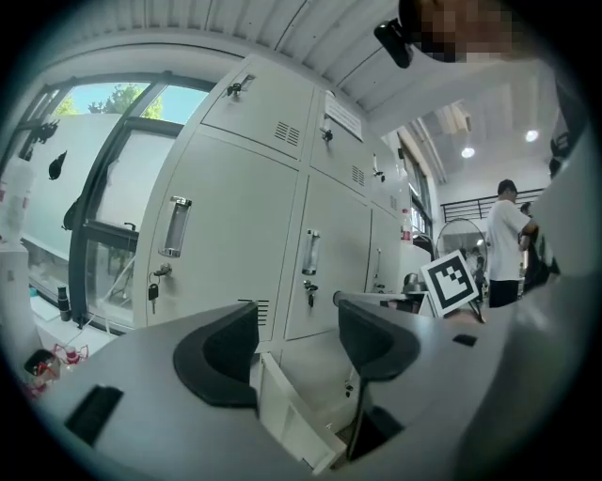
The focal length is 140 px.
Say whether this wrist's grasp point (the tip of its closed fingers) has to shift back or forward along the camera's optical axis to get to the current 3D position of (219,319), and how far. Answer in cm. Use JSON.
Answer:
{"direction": "back", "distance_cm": 5.3}

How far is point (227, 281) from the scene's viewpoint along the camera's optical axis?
0.25 metres

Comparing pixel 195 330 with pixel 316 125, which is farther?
pixel 316 125

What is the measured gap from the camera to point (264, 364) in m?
0.24

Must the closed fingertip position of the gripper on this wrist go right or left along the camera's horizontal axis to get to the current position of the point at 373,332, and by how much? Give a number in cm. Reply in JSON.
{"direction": "right", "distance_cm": 2.7}

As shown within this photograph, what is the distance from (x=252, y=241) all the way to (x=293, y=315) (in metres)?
0.20

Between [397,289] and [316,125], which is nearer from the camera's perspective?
[316,125]

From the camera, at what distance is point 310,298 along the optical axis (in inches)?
12.99

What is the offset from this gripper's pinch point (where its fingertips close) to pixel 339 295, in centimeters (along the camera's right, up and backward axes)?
(5.1, -3.4, -8.5)

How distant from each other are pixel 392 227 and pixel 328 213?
40.9 cm

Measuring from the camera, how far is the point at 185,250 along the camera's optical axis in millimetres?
215

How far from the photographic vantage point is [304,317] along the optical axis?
12.78 inches

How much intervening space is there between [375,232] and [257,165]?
1.524 ft

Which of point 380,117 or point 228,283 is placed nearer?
point 228,283

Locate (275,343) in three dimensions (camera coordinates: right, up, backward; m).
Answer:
(-0.056, -0.252, -0.283)

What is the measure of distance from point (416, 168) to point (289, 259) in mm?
5721

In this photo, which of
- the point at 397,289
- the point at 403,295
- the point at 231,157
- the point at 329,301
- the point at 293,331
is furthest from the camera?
the point at 397,289

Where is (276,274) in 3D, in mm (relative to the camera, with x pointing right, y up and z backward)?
(-50, -84, -299)

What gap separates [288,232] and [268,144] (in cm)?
22.4

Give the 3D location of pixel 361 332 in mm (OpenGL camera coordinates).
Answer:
(33, -51, -63)

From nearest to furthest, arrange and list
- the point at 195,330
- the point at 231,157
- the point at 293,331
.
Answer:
the point at 195,330, the point at 231,157, the point at 293,331

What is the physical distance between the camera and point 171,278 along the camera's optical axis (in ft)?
0.65

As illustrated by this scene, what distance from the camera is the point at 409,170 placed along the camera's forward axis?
317.1 centimetres

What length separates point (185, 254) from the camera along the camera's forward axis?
214mm

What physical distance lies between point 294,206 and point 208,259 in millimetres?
219

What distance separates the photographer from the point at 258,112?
11.71 inches

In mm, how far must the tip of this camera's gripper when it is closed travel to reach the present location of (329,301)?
298
